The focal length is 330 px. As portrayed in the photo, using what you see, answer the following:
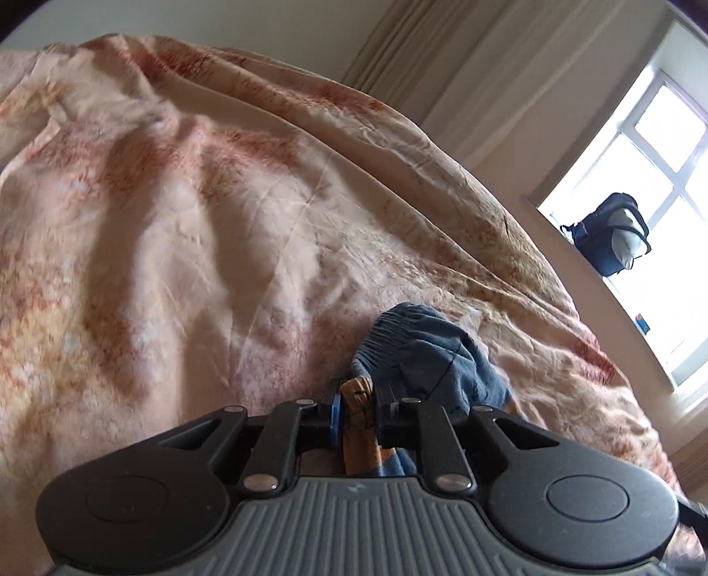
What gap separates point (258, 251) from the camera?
0.194 metres

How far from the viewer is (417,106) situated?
149.9cm

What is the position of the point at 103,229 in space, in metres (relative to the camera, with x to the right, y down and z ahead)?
(-0.150, -0.046, 0.149)

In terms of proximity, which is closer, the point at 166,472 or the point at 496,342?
the point at 166,472

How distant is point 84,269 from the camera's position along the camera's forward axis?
0.129m

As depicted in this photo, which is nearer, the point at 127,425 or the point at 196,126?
the point at 127,425

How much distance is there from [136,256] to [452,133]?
1.623m

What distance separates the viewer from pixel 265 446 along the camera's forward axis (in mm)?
72

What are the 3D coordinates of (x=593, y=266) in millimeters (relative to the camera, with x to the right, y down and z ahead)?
(1199, -208, 1361)

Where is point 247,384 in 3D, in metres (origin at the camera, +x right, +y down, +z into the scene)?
(-0.051, 0.035, 0.143)

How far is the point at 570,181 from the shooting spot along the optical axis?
1398mm

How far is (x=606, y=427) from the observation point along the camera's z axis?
282mm

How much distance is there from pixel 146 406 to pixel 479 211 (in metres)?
0.391

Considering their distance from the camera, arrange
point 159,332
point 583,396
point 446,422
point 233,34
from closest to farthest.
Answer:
point 446,422 → point 159,332 → point 583,396 → point 233,34

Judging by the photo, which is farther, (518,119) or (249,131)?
(518,119)

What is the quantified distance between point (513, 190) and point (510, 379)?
145.2 cm

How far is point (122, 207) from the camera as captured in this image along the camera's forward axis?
0.534 feet

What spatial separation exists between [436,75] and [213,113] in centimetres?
155.4

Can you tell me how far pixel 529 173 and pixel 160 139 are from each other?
1599 mm

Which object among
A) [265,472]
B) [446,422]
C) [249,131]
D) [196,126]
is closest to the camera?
[265,472]

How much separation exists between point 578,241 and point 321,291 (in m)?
1.697

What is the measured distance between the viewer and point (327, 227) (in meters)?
0.261

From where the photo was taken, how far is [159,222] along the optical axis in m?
0.161
